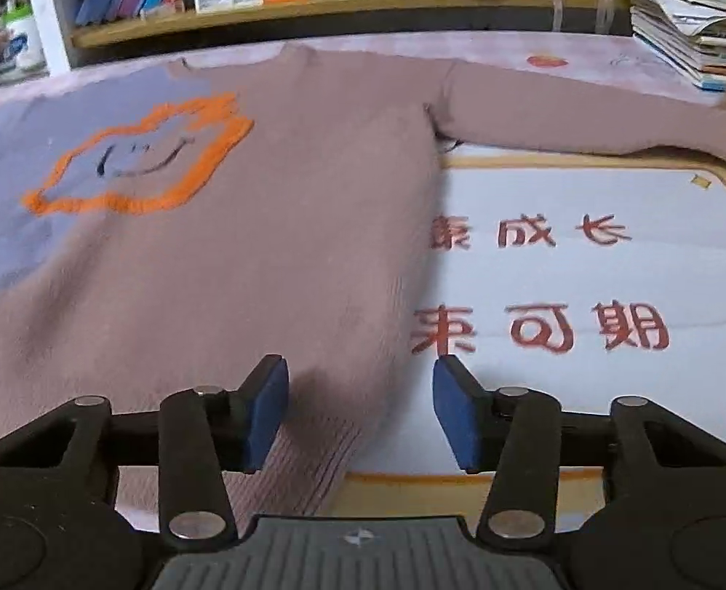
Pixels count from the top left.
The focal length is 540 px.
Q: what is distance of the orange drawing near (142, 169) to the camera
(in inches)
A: It's 12.3 inches away.
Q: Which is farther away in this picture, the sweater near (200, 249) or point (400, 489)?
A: The sweater near (200, 249) is more distant.
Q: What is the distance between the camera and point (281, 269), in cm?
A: Approximately 22.3 centimetres.
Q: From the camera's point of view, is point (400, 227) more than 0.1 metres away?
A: Yes.
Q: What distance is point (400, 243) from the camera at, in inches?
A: Point (400, 243) sits about 9.0 inches away.
